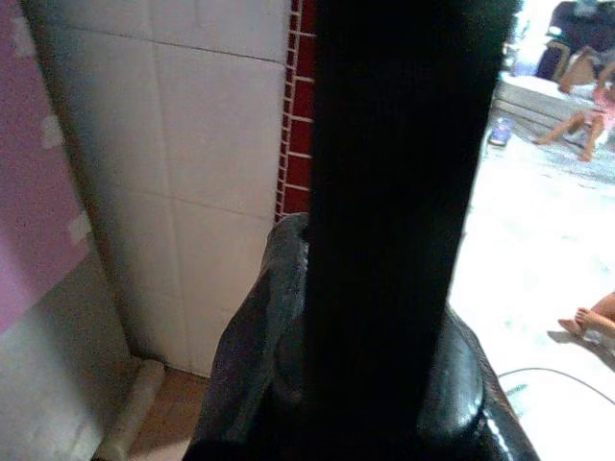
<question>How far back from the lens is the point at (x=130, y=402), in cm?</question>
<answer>77.4 cm or so.</answer>
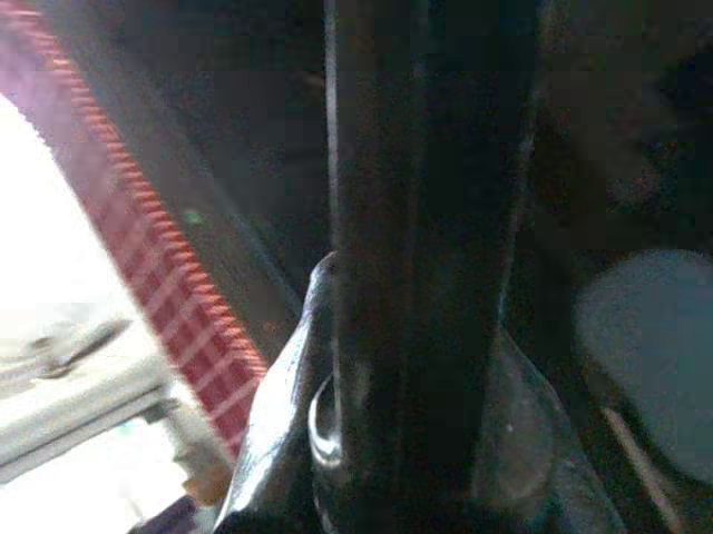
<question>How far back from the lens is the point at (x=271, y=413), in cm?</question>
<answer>6.1 cm or so.</answer>
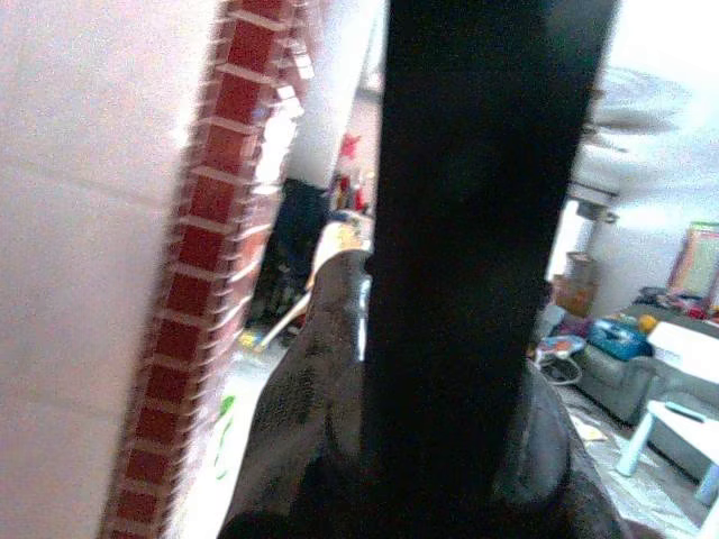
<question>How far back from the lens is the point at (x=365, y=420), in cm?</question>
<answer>6.0 cm or so.</answer>
